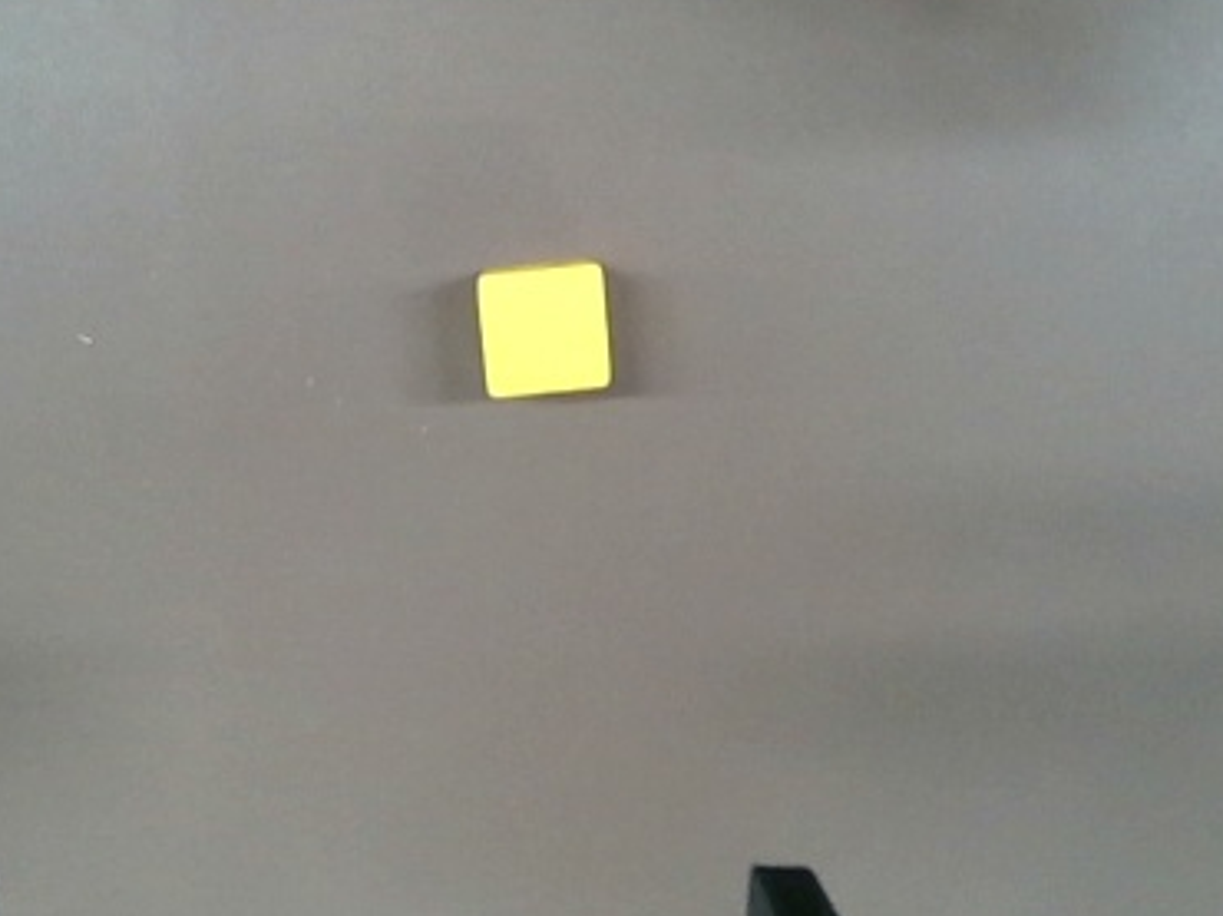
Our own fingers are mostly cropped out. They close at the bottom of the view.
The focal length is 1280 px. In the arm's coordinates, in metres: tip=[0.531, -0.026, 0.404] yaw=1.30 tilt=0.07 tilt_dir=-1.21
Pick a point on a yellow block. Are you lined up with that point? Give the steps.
Yellow block: pixel (543, 312)
Where the gripper would land: (483, 424)
Gap right in the image ~ 0.026 m
Gap up in the image ~ 0.052 m
Image right, in the arm's axes = (cos(yaw), sin(yaw)) = (cos(1.30), sin(1.30)) = (0.267, 0.964)
Image up, in the arm's axes = (-sin(yaw), cos(yaw)) = (-0.964, 0.267)
Move = gap right * image right + gap up * image up = 0.026 * (0.267, 0.964) + 0.052 * (-0.964, 0.267) = (-0.043, 0.039) m
New position = tip + move = (0.531, -0.026) + (-0.043, 0.039) = (0.488, 0.013) m
Distance to move = sqrt((-0.043)**2 + 0.039**2) = 0.058 m
Lined up (within 0.02 m)? 0.058 >= 0.02, so no
